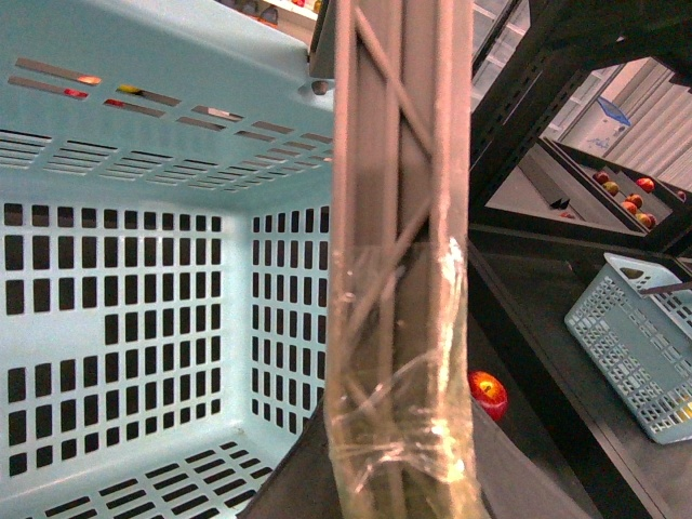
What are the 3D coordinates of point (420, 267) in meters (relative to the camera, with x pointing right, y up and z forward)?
(0.012, 0.000, 0.072)

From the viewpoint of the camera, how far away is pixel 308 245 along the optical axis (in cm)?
30.8

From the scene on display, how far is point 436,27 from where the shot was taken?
2.79 inches

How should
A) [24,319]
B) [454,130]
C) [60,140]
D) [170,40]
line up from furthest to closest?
[24,319] > [60,140] > [170,40] > [454,130]

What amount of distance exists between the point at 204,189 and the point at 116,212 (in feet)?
0.209

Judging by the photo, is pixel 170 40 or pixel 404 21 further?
pixel 170 40

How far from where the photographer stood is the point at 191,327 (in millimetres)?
345

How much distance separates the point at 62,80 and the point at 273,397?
0.266 m

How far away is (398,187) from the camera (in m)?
0.073

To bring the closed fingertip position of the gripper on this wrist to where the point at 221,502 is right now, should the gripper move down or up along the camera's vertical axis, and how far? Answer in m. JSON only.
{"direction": "down", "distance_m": 0.140}

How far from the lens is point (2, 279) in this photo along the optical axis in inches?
10.24

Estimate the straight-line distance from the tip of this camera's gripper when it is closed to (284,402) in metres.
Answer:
0.257

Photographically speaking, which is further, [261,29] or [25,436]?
[25,436]

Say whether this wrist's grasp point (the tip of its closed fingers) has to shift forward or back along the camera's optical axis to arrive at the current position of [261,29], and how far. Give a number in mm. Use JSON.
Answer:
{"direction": "forward", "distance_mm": 43}

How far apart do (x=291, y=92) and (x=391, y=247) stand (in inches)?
4.55

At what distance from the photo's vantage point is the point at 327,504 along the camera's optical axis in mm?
68

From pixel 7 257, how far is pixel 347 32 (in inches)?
11.12

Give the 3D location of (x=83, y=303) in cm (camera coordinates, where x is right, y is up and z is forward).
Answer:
(-18.0, -2.6, 29.4)

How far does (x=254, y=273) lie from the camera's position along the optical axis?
35.7cm

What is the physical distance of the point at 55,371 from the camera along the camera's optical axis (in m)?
0.281

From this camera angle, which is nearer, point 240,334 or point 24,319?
point 24,319

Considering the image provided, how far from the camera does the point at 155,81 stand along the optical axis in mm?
152

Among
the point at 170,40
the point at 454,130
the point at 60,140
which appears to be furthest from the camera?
the point at 60,140

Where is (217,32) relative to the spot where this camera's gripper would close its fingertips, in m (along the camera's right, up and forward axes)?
(-0.049, 0.095, 0.034)

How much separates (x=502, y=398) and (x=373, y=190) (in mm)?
729

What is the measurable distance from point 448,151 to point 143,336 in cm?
30.9

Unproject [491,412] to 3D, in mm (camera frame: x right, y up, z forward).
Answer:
(236, -238, 695)
